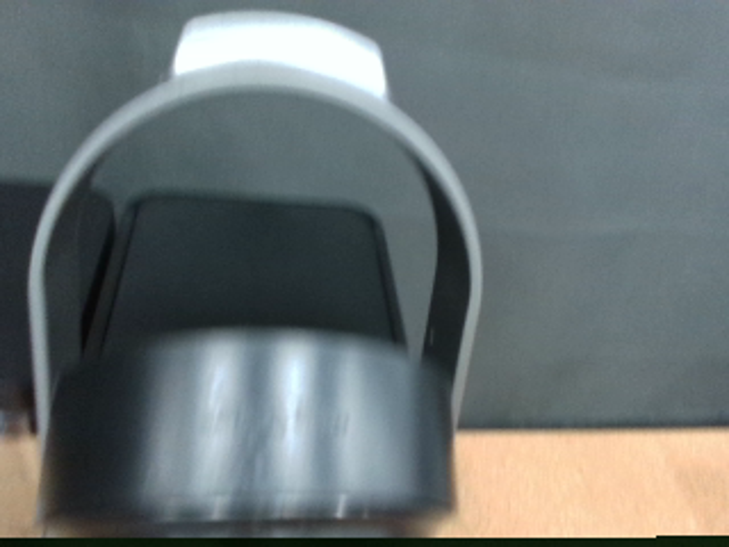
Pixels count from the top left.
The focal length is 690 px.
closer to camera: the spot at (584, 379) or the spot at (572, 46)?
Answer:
The spot at (572, 46)
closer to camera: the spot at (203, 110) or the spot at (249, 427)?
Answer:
The spot at (249, 427)
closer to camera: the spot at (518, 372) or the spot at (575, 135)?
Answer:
The spot at (575, 135)
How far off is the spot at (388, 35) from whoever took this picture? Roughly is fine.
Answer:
18 inches
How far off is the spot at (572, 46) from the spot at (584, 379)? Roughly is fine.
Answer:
13 inches
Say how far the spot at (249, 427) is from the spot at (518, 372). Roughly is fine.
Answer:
21 inches
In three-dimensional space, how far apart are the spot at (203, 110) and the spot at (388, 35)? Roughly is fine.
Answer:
5 inches
